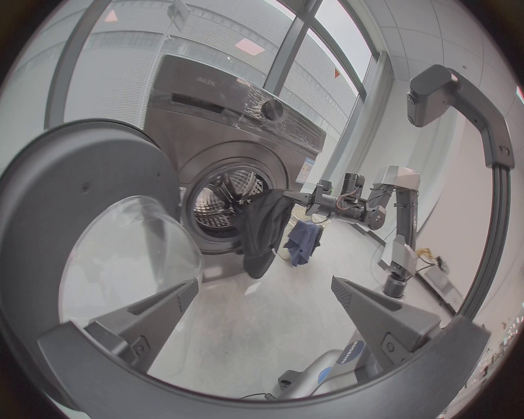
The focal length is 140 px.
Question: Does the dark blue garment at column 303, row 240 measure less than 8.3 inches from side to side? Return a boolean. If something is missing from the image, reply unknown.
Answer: False

